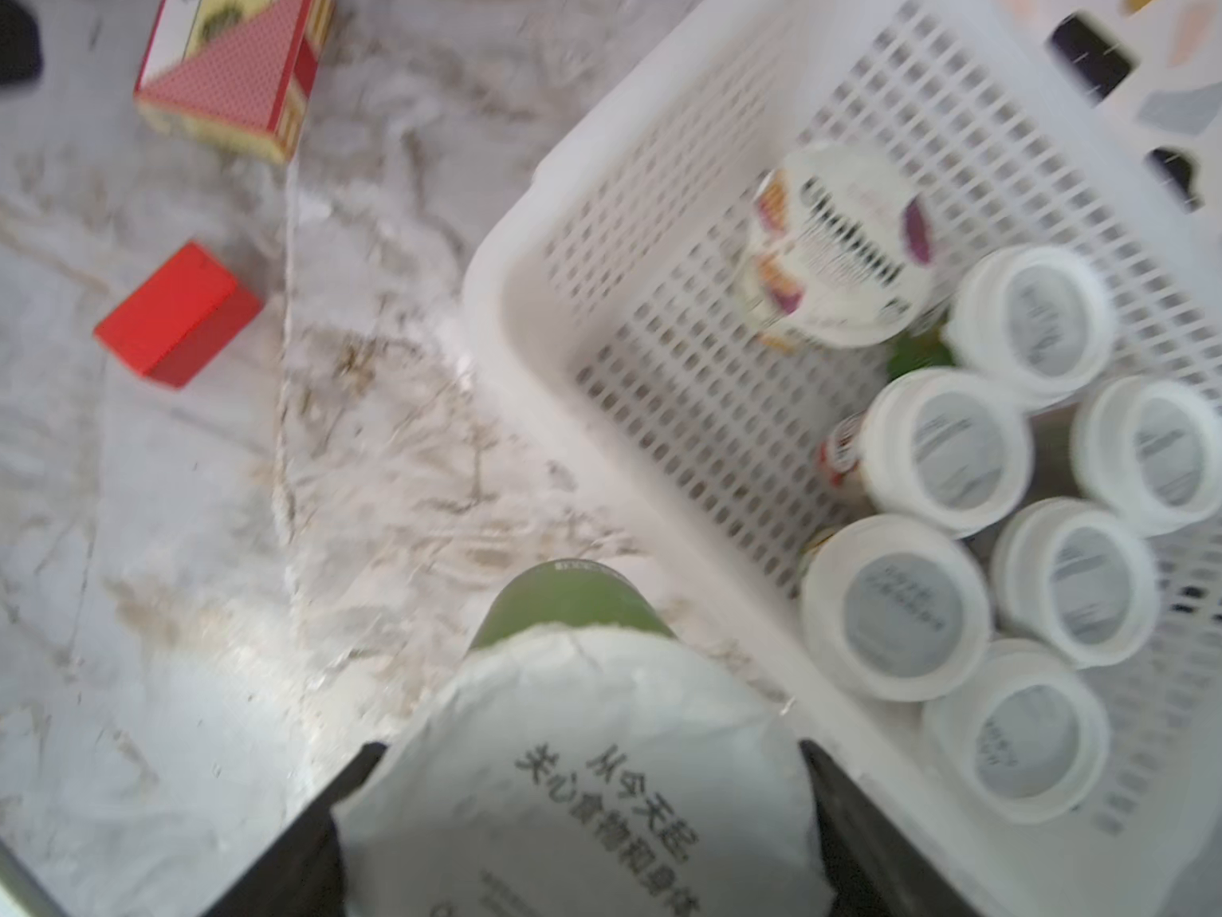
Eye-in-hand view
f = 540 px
Scanning this photo from top to bottom, which do you reach first, the green foil-lidded cup near [570, 824] or the tipped Chobani cup near [832, 253]?
Answer: the tipped Chobani cup
Excluding the object nearer the left edge of the view, which one remains, the tipped Chobani cup near [832, 253] or the green foil-lidded cup near [570, 824]?
Answer: the tipped Chobani cup
If the image's left-right axis were reversed, which side of the green foil-lidded cup near [570, 824] would the tipped Chobani cup near [832, 253] be on: left or right?
Answer: left
Cropping in from just one edge, from which edge, bottom or top, would the green foil-lidded cup near [570, 824] survive longer than the tipped Chobani cup near [832, 253]?
Answer: top
A helper must lay a rope straight from the camera to one object. Which requires the longest rope, the green foil-lidded cup near [570, 824] or the tipped Chobani cup near [832, 253]?
Answer: the tipped Chobani cup
If an ultrasonic sensor beside the lens pinged both, which echo would return last: the green foil-lidded cup near [570, 824] or the tipped Chobani cup near [832, 253]?
Answer: the tipped Chobani cup
